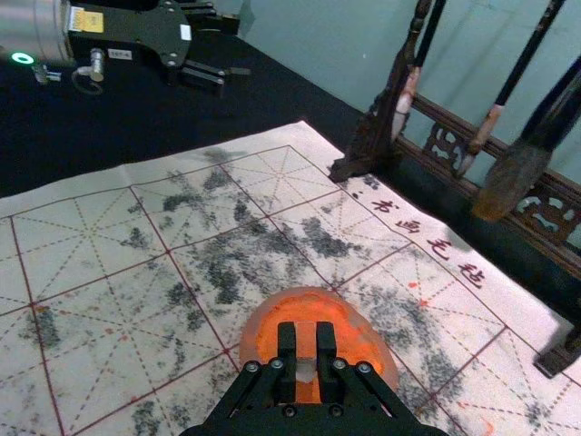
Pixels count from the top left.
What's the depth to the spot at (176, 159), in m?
0.399
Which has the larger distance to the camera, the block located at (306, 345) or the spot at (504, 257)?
spot at (504, 257)
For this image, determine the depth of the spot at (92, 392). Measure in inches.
8.4
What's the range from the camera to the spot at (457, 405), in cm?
23.1
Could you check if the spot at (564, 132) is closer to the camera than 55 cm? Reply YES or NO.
YES
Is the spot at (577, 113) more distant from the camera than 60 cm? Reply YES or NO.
NO
